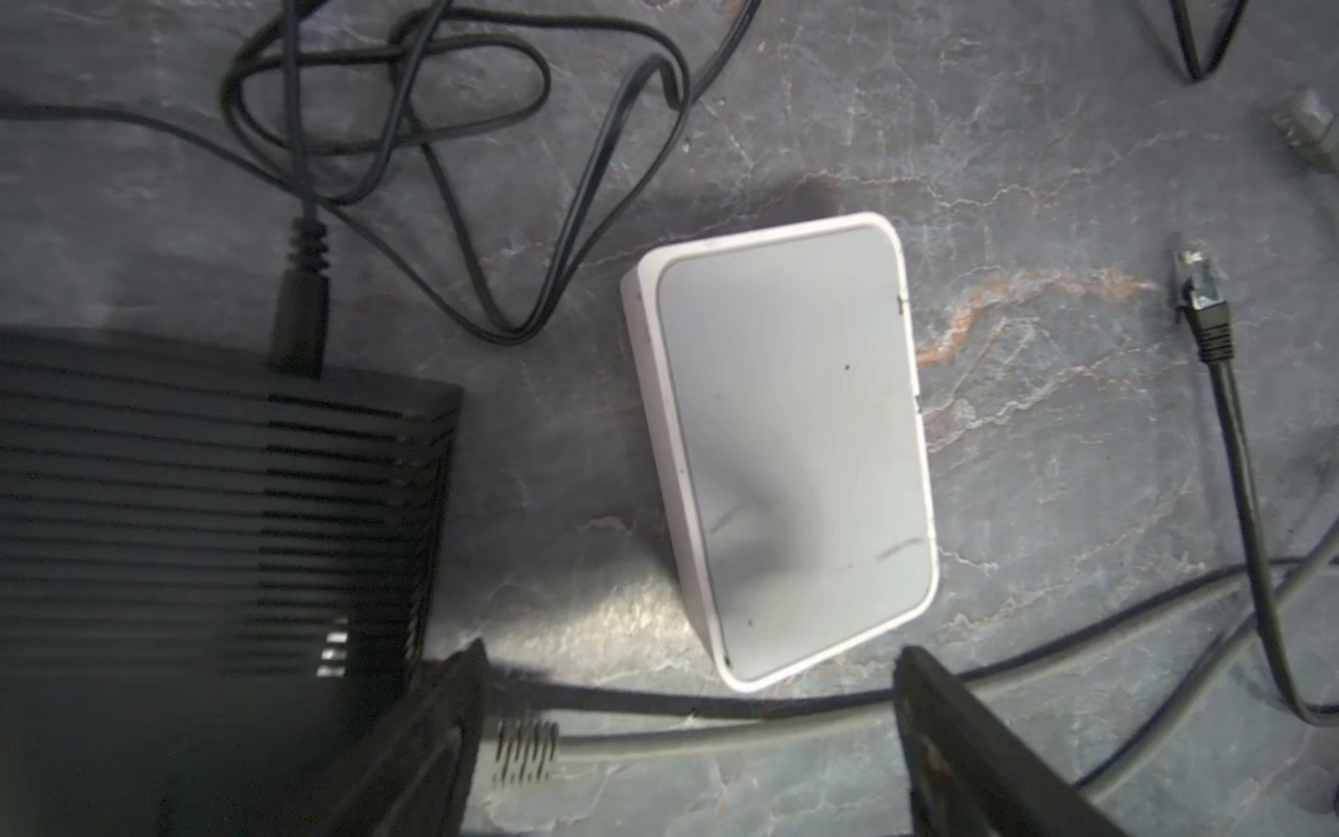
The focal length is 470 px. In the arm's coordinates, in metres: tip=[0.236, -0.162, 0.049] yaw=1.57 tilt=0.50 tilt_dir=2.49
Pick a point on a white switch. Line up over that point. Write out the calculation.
White switch: at (782, 448)
Spot straight below the gripper: (628, 597)
Error right in the image ≈ 0.034 m
Error up in the image ≈ 0.041 m
Image right, in the arm's axes = (cos(yaw), sin(yaw)) = (cos(1.57), sin(1.57)) = (0.001, 1.000)
Image up, in the arm's axes = (-sin(yaw), cos(yaw)) = (-1.000, 0.001)
Move = error right × image right + error up × image up = 0.034 × (0.001, 1.000) + 0.041 × (-1.000, 0.001) = (-0.041, 0.034) m
Goal = tip + move = (0.236, -0.162) + (-0.041, 0.034) = (0.195, -0.128) m
Distance to move = √((-0.041)² + 0.034²) = 0.053 m
Lined up before moving (within 0.02 m)? 0.053 ≥ 0.02, so no
